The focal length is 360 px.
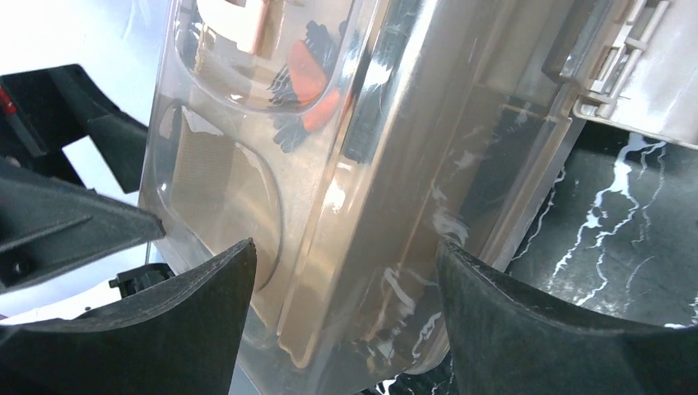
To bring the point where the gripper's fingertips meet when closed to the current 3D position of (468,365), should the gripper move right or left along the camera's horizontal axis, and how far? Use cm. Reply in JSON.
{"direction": "right", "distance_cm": 4.4}

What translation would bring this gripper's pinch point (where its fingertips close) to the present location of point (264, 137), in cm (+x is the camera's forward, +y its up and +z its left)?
(1.1, 4.6, 3.0)

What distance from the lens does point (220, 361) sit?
0.106 meters

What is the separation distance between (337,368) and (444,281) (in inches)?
2.35

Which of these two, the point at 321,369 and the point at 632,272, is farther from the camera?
the point at 632,272

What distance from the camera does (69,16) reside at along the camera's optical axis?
1.842 feet

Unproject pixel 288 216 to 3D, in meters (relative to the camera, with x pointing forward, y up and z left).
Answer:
(0.148, -0.006, 0.025)

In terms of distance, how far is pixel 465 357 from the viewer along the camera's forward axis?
0.363 feet

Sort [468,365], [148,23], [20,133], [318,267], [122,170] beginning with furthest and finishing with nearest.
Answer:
[148,23] → [122,170] → [20,133] → [318,267] → [468,365]

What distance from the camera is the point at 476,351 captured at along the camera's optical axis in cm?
10.1

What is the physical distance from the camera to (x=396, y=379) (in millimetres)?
360

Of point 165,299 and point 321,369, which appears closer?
point 165,299

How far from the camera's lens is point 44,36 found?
1.808 ft

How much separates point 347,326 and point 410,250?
4.0cm

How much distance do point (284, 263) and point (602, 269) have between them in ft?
0.738

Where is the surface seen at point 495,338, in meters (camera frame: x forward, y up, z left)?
(0.088, -0.034, -0.036)

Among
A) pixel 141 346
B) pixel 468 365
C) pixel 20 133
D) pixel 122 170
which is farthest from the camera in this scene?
pixel 122 170

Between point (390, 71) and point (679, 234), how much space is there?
0.740 ft

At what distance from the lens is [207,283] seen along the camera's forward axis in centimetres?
9.7

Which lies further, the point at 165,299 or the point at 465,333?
the point at 465,333

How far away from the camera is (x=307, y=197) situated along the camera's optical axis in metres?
0.140

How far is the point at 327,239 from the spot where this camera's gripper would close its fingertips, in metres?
0.018

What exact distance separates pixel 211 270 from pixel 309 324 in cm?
4.9

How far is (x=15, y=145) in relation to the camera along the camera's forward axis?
0.715ft

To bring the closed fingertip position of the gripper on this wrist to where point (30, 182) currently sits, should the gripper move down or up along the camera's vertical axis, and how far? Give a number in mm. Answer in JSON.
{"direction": "up", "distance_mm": 27}

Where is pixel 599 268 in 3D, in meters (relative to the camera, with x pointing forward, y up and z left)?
(0.246, -0.047, -0.174)

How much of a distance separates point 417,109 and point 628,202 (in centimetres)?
20.2
